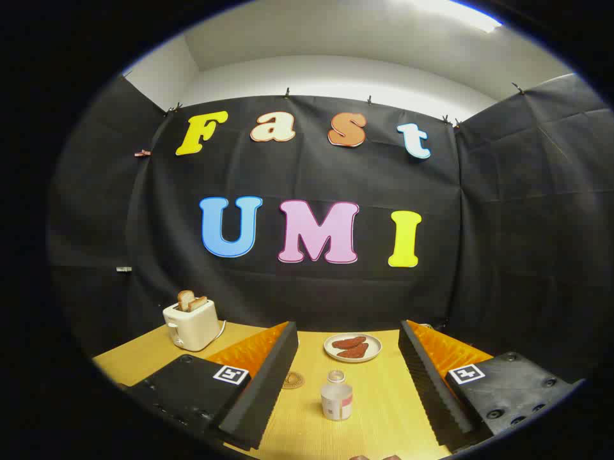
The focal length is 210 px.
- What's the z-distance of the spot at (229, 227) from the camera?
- Approximately 92.5 cm.
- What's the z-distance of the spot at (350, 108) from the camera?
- Approximately 97.0 cm.
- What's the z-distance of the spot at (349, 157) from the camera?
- Approximately 93.9 cm.
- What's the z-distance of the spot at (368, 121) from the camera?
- Approximately 95.9 cm.
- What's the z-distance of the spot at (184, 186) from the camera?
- Approximately 95.6 cm.
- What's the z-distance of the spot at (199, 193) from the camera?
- Approximately 94.8 cm.
